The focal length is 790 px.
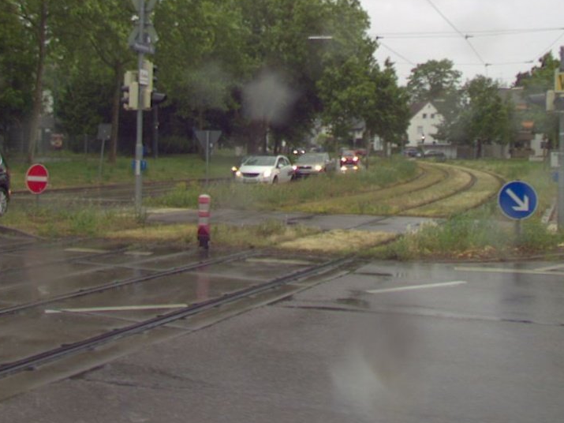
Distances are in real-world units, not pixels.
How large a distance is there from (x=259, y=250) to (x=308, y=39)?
4404cm

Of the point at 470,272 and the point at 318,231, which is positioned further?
the point at 318,231

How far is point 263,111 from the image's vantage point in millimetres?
59541

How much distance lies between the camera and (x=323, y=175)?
4080 cm

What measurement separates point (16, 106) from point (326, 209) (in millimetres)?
24630

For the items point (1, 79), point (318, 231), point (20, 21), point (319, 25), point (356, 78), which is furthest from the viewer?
point (319, 25)

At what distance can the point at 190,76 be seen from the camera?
2032 inches

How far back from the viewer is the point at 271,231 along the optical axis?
15126 millimetres

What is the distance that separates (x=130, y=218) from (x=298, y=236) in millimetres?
5060

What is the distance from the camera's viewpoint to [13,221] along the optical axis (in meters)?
14.9

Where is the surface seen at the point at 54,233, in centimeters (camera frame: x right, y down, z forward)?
(-396, 38, 1360)

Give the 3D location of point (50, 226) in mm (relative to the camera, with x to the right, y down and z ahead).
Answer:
(-4023, 261, 13536)

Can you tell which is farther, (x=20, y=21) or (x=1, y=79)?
(x=1, y=79)

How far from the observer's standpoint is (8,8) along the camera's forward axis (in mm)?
29221

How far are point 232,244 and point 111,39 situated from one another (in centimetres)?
2037

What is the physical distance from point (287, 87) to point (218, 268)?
5080 cm

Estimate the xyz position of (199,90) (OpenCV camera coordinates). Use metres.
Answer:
(-5.53, -7.90, 52.10)

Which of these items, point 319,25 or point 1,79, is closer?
point 1,79

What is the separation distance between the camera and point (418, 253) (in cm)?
1162

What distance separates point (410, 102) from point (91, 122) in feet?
73.3

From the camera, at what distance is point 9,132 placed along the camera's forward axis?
47954 millimetres

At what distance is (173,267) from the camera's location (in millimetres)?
12123

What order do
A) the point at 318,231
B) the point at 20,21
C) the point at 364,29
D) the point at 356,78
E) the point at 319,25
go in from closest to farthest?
the point at 318,231 < the point at 20,21 < the point at 356,78 < the point at 319,25 < the point at 364,29
